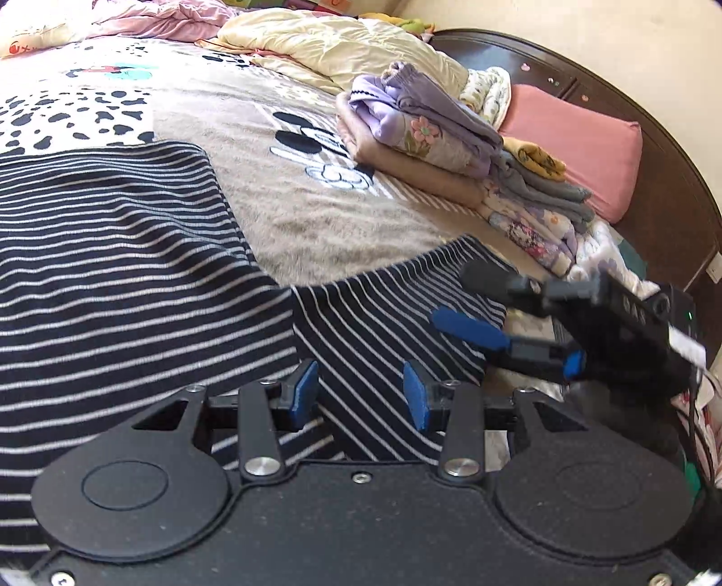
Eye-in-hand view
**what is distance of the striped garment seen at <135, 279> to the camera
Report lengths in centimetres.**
15.7 cm

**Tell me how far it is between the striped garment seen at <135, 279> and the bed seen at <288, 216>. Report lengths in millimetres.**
152 mm

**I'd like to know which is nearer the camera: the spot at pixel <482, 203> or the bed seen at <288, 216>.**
The bed seen at <288, 216>

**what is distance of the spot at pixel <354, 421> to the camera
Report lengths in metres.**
0.163 m

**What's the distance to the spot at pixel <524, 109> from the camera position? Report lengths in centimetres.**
91.2 cm

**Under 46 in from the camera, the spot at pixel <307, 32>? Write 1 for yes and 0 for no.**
1

